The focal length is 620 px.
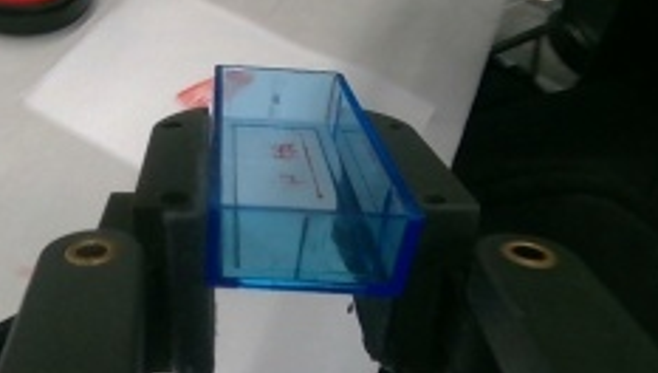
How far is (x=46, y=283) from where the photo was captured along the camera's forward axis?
6.7 centimetres

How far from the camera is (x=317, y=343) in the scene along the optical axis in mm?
216

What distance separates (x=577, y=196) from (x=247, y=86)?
209 millimetres

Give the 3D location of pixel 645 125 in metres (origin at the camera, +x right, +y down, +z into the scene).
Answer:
(0.178, -0.034, 0.382)

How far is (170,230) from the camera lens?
0.265ft

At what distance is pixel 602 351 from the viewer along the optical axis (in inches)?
2.56

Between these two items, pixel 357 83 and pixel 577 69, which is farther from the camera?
pixel 577 69

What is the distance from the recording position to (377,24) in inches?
12.97

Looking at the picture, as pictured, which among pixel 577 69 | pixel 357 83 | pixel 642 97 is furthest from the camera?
pixel 577 69

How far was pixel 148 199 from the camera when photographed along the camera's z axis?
85 millimetres

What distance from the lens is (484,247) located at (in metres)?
0.09

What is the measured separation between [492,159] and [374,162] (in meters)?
0.24

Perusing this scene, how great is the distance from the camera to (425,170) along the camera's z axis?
0.330ft

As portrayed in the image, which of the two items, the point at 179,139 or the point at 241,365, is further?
the point at 241,365

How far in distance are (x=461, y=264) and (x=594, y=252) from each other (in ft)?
0.68

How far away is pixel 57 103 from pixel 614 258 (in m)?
0.24

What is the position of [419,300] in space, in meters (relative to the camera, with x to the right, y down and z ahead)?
(0.013, 0.017, 0.091)

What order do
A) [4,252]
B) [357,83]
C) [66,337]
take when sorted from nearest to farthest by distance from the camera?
[66,337] → [4,252] → [357,83]

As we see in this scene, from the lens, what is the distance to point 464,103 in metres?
0.32

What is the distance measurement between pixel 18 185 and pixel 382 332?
0.17 m

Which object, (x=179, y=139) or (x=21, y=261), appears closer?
(x=179, y=139)

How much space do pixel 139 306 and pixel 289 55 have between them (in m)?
0.24

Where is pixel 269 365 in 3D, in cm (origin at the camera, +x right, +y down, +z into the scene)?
(-2.0, 6.1, 20.4)
